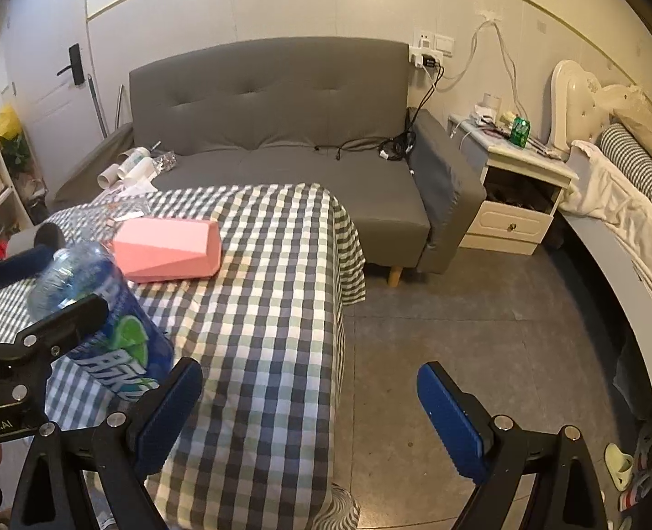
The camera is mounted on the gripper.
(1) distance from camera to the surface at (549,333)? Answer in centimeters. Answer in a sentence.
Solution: Seen from the camera, the surface at (549,333) lies at a depth of 78.4 cm.
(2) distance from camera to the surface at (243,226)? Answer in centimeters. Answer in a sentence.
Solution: Seen from the camera, the surface at (243,226) lies at a depth of 31.6 cm.
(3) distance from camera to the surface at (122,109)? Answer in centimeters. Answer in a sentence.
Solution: Seen from the camera, the surface at (122,109) lies at a depth of 95.6 cm.
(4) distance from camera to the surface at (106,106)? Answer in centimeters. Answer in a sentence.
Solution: Seen from the camera, the surface at (106,106) lies at a depth of 92.4 cm.
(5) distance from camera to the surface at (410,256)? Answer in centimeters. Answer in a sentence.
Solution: Seen from the camera, the surface at (410,256) lies at a depth of 77.7 cm.
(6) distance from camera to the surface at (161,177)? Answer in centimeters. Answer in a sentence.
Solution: Seen from the camera, the surface at (161,177) lies at a depth of 86.4 cm.
